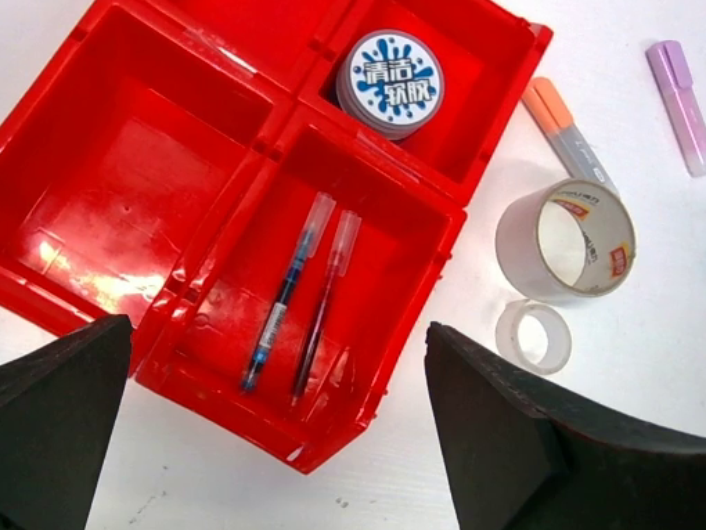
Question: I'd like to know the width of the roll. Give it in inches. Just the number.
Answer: 2.4

